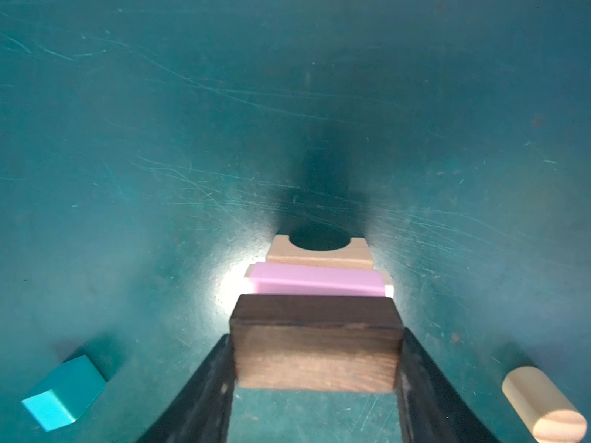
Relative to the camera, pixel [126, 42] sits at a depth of 138 mm.
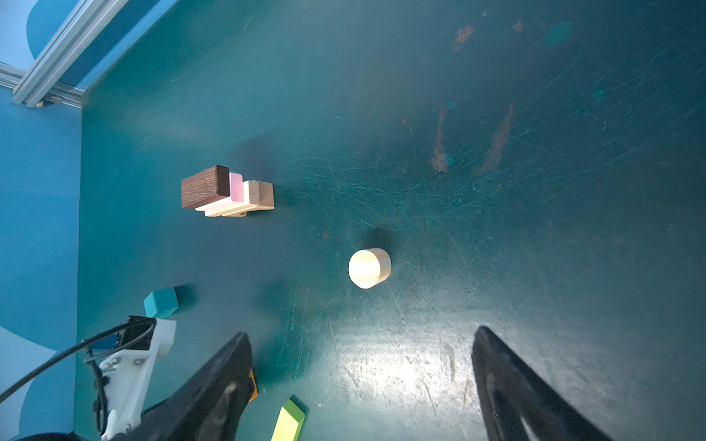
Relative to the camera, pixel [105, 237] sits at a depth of 498 mm.
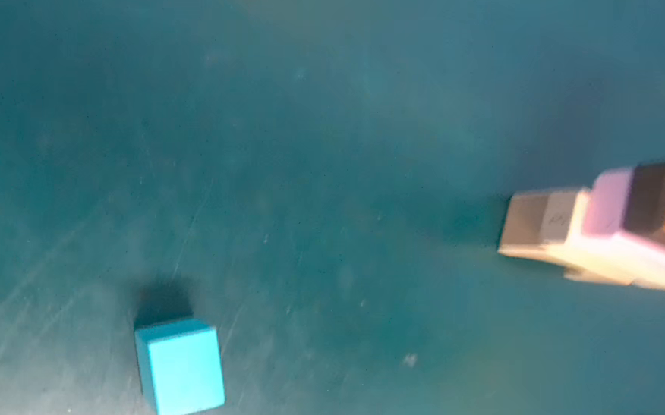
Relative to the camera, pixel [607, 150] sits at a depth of 365 mm.
